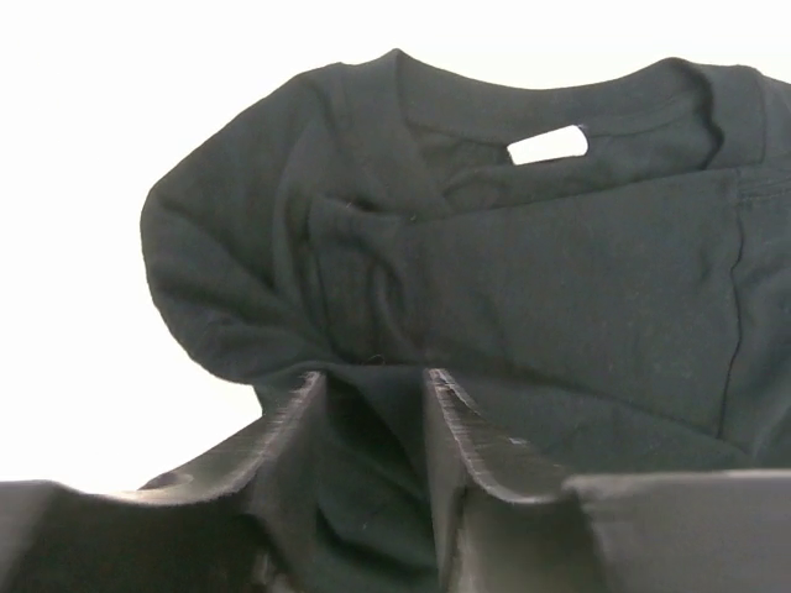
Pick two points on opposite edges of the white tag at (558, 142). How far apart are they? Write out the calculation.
Actual span ~ 3.6 cm
Edges: (509, 150), (586, 139)
Span in pixels = sqrt((586 - 509)**2 + (150 - 139)**2) = 78 px
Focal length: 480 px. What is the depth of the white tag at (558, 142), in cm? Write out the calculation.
Distance from the camera = focal length * actual span / span in pixels = 480 * 3.6 / 78 = 22.2 cm
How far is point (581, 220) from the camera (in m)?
0.215
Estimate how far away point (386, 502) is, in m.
0.196
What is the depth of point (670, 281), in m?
0.216
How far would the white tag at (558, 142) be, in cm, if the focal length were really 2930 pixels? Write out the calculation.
Distance from the camera = focal length * actual span / span in pixels = 2930 * 3.6 / 78 = 135.2 cm
